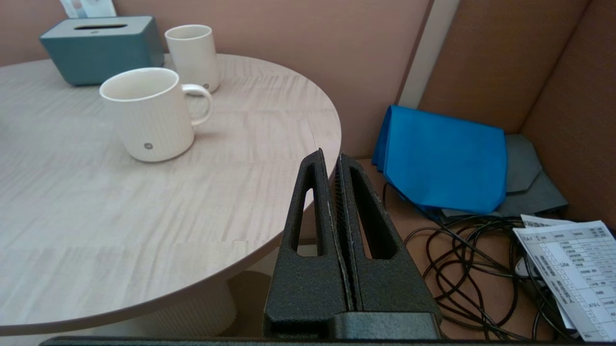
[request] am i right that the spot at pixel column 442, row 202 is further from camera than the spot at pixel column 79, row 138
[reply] yes
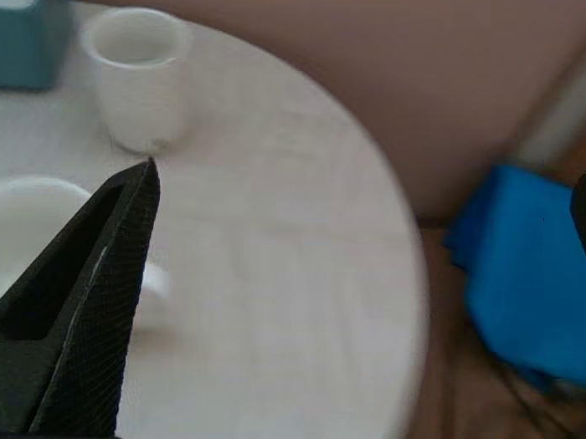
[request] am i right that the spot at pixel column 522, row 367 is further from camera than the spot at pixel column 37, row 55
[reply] yes
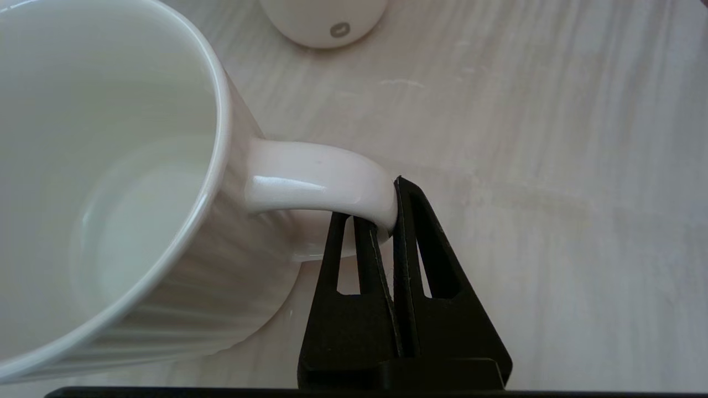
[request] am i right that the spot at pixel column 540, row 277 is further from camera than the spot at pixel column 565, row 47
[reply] no
